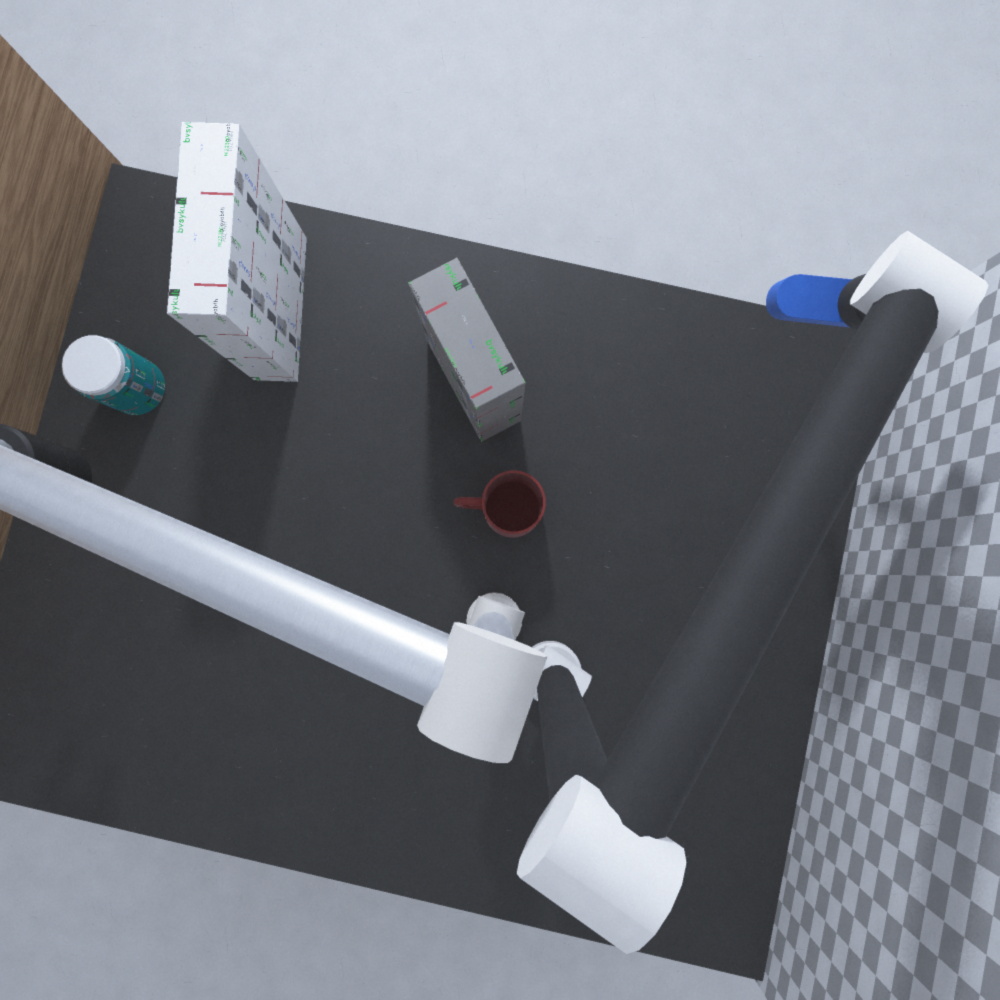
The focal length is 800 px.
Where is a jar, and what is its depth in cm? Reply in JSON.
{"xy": [113, 375], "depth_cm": 94.7}
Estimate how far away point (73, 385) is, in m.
0.95
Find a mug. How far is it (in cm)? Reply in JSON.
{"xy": [509, 503], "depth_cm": 105.5}
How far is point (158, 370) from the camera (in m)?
1.06
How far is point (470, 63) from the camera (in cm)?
175.3
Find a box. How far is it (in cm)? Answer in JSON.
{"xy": [469, 349], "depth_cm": 85.0}
